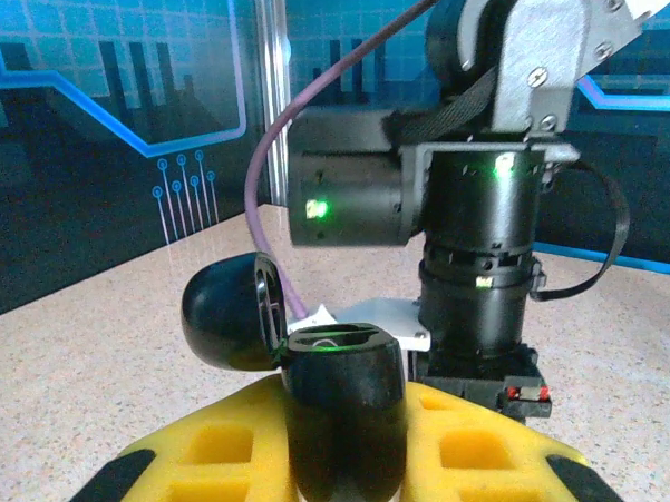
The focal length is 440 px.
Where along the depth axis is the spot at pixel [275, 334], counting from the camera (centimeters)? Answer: About 7.2 cm from the camera.
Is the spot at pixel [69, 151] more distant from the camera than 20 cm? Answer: yes
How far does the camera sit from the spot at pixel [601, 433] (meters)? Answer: 0.321 m.
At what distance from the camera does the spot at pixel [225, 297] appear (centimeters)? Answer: Around 6.8 cm.
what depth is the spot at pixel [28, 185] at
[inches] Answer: About 20.3 in.
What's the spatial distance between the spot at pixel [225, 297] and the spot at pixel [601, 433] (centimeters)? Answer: They're about 35.8 cm apart.
